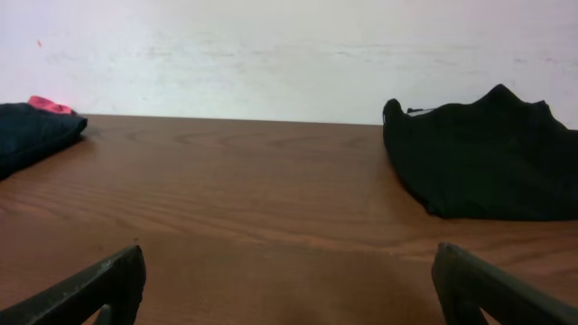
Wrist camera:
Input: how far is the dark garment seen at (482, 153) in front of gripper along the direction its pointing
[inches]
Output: 12.6 inches
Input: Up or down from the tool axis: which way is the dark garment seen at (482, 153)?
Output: down
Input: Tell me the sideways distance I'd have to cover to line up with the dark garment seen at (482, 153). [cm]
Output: right: 28.3 centimetres
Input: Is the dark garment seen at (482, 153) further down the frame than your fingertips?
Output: no
